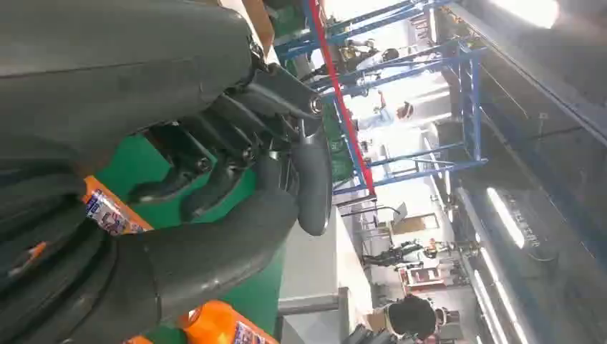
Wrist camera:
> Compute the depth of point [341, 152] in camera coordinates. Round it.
I'd say 313 cm.
